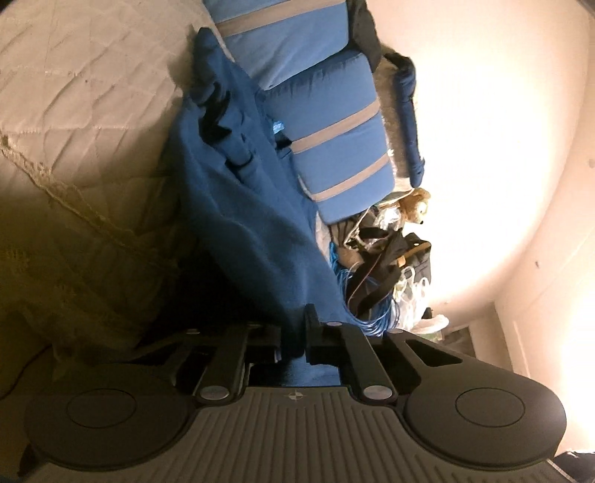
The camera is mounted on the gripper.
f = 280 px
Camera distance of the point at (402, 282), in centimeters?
The point at (402, 282) sits about 112.6 cm away.
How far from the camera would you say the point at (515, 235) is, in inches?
Its depth is about 80.9 in.
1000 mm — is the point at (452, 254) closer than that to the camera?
No.
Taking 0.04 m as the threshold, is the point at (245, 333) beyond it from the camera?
Yes.
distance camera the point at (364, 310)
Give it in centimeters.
The point at (364, 310) sits about 100.0 cm away.
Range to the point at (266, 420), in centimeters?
Close to 5.1 cm.
